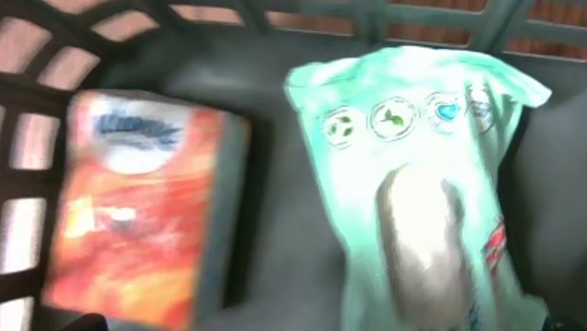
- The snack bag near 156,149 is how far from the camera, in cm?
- 15.2 centimetres or so.
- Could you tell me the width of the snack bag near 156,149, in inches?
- Just about 2.2 inches.
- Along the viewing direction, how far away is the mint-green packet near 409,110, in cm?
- 14.0 centimetres from the camera.
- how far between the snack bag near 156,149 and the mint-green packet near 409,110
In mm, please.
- Estimated: 79 millimetres.
